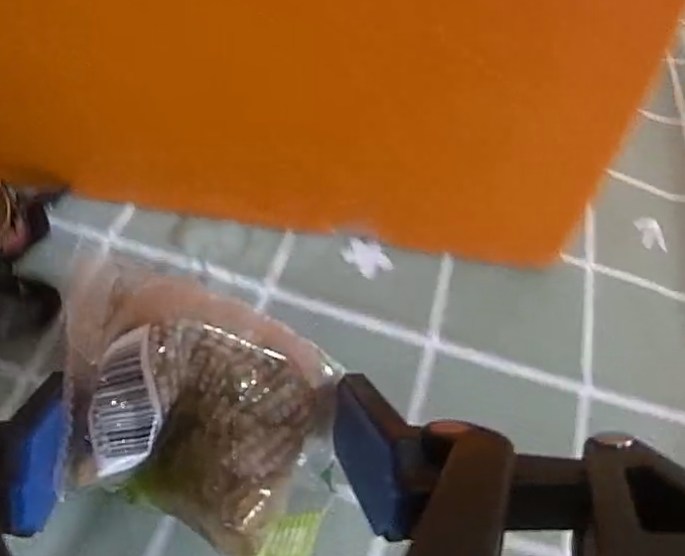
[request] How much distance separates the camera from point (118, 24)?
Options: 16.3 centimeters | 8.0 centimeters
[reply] 16.3 centimeters
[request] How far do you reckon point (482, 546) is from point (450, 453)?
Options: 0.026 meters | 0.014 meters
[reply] 0.026 meters
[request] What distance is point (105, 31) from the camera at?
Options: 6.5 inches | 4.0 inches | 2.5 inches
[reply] 6.5 inches
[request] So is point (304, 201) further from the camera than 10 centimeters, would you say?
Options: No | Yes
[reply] Yes
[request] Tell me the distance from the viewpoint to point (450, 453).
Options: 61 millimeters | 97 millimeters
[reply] 97 millimeters
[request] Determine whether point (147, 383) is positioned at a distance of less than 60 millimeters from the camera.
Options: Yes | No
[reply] No
